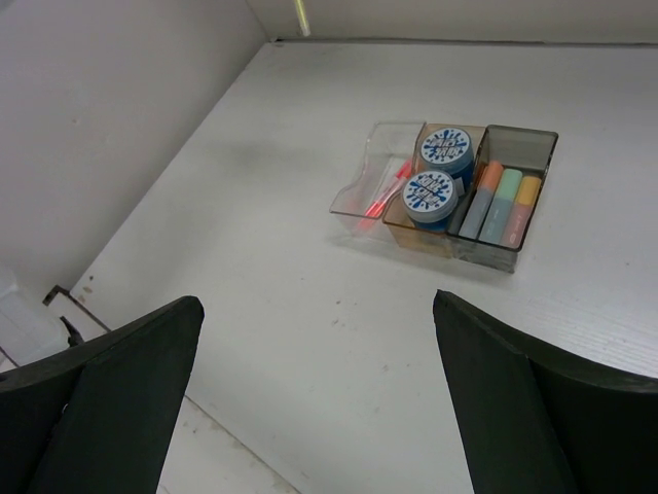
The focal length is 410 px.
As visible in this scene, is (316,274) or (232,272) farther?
(232,272)

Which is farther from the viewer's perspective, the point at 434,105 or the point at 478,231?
the point at 434,105

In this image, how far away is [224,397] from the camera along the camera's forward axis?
52.7 centimetres

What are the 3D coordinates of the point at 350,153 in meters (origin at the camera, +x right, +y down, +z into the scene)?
(0.030, -0.155, 0.656)

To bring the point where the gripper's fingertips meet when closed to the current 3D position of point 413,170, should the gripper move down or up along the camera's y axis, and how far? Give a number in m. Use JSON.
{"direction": "up", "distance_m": 0.120}

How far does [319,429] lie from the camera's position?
0.459 metres

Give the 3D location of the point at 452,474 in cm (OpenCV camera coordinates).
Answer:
(11.7, 21.6, 38.7)

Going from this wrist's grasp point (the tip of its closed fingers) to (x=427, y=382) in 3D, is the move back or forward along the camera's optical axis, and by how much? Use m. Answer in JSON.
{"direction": "forward", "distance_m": 0.289}

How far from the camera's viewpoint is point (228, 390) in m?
0.530

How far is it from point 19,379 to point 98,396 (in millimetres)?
15

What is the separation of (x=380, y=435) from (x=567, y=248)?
0.290 meters

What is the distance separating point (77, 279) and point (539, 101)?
895 millimetres

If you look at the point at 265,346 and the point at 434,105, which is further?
the point at 434,105

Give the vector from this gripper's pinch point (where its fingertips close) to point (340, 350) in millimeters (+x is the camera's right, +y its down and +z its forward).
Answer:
(17, 103, 346)

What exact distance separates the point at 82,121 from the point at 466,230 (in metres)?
0.717

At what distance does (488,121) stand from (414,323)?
0.316 m

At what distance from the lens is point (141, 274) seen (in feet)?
2.347

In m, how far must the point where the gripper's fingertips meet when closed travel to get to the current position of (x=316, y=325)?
0.384

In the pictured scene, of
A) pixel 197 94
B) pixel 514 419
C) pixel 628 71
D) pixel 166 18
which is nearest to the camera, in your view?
pixel 514 419

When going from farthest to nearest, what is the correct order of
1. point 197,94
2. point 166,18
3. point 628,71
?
point 197,94, point 166,18, point 628,71

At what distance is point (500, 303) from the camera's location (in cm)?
44.8

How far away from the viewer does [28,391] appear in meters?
0.066

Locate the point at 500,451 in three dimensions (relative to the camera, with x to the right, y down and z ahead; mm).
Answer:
(39, 46, 93)

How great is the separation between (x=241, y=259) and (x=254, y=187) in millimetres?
144

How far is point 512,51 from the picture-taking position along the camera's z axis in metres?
0.631

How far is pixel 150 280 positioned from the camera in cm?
69.7

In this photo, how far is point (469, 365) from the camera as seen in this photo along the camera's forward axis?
0.112 m
